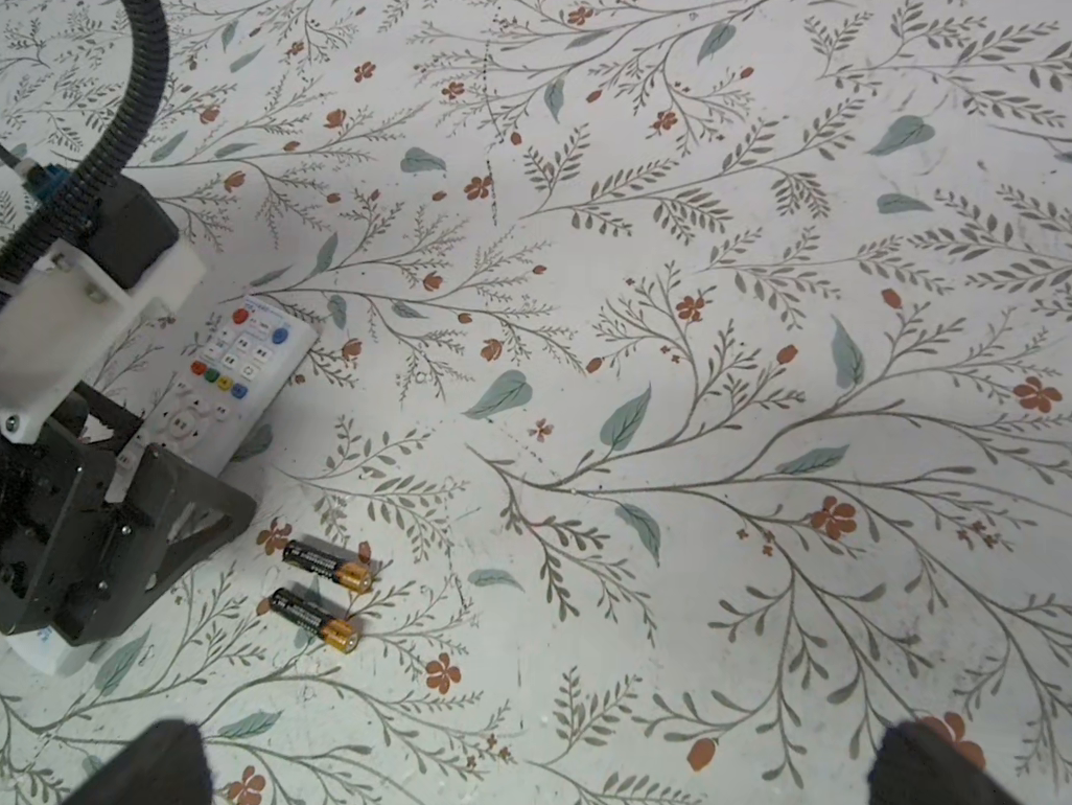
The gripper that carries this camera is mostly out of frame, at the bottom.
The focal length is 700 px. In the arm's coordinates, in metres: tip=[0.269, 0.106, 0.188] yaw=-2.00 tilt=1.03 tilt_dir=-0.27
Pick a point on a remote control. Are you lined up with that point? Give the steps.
Remote control: pixel (219, 394)
Where the gripper would land if lowered straight down: (674, 790)
Offset right in the picture: about -0.218 m
Offset up in the picture: about 0.173 m
Picture right, in the arm's axes = (cos(yaw), sin(yaw)) = (cos(-2.00), sin(-2.00)) = (-0.416, -0.909)
Picture up, in the arm's axes = (-sin(yaw), cos(yaw)) = (0.909, -0.416)
Move = offset right * picture right + offset up * picture up = -0.218 * (-0.416, -0.909) + 0.173 * (0.909, -0.416) = (0.248, 0.126) m
Target = tip + move = (0.269, 0.106) + (0.248, 0.126) = (0.517, 0.232) m
Length of the move = sqrt(0.248^2 + 0.126^2) = 0.278 m
Lined up (within 0.02 m)? 0.278 >= 0.02, so no
